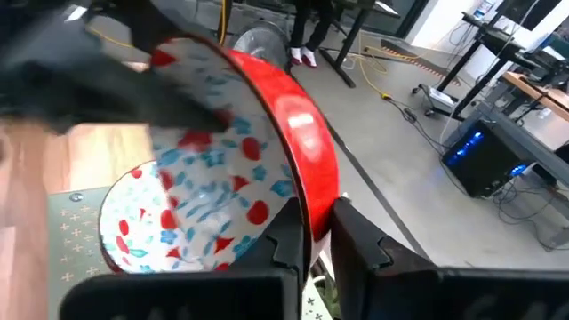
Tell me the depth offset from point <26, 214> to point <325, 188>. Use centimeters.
-28
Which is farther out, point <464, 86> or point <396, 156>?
point <464, 86>
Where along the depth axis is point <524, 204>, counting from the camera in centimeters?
248
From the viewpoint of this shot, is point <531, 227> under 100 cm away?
nope
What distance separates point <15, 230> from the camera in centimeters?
36
